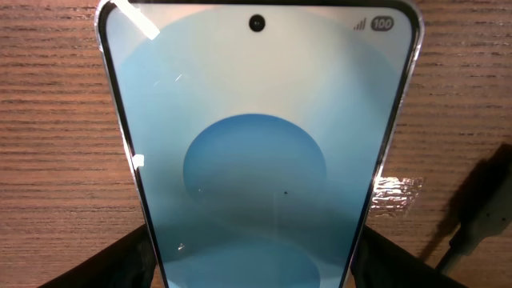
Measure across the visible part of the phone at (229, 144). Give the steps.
Actual span ~ 7.1 cm
Edges: (124, 144), (387, 144)
Span in the image = 387 - 124 = 263 px
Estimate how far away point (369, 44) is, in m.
0.058
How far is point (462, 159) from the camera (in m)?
0.083
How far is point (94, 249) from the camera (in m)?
0.102
